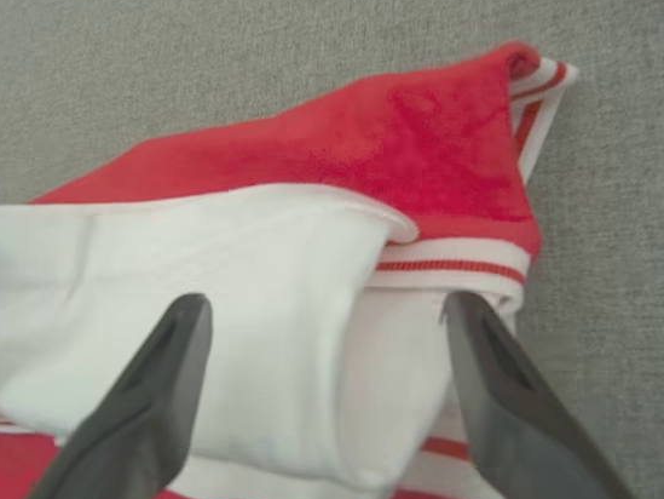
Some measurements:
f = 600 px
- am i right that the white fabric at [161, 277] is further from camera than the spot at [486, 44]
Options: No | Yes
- No
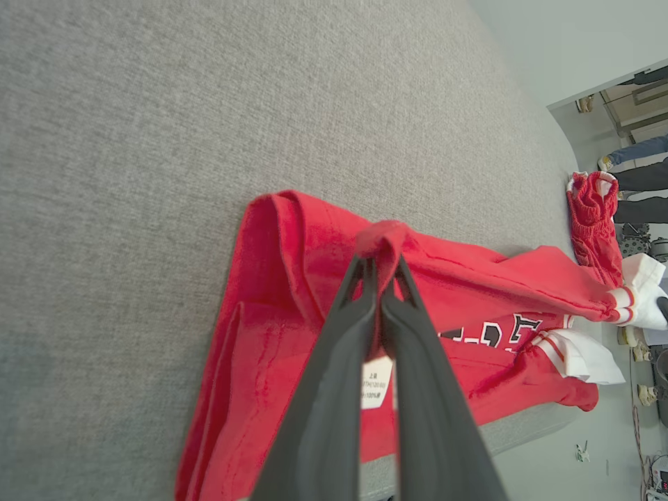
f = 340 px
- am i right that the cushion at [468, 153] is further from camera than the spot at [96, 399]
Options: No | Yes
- Yes
